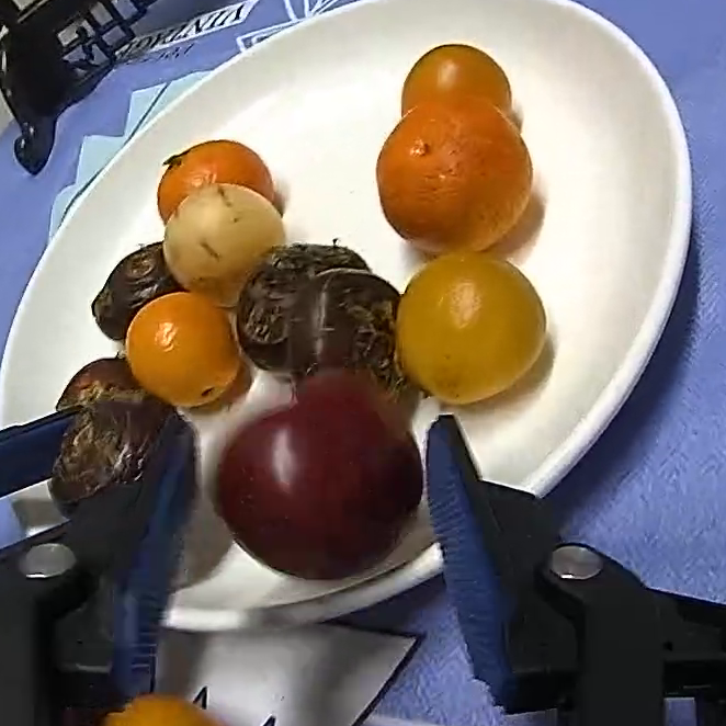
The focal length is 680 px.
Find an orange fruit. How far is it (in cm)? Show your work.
Position in the image: (456, 167)
Endpoints: (376, 178), (532, 168)
Apparent size = √((532 − 376)² + (178 − 168)²) = 156 px
Physical size ≈ 4.5 cm
Depth = focal length × physical size / apparent size = 680 × 4.5 / 156 = 19.6 cm
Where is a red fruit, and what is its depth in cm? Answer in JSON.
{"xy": [321, 478], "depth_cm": 12.0}
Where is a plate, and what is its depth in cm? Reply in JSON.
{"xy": [602, 236], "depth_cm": 17.4}
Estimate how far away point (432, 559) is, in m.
0.122
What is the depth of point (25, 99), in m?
0.492
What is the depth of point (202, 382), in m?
0.203
